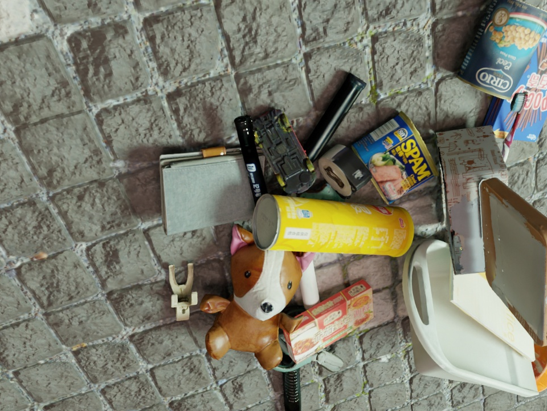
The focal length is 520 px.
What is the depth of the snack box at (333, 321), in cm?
82.1
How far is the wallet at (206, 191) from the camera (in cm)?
65.3
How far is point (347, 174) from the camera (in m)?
0.663
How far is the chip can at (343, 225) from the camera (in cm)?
68.4
